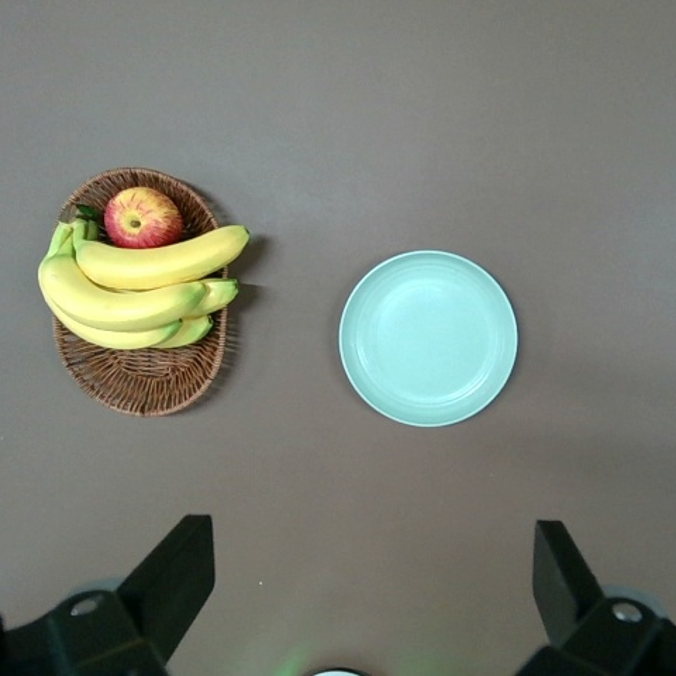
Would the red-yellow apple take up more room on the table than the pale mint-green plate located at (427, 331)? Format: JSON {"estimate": "no"}
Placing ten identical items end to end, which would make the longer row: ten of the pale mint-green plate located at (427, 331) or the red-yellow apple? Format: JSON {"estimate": "the pale mint-green plate"}
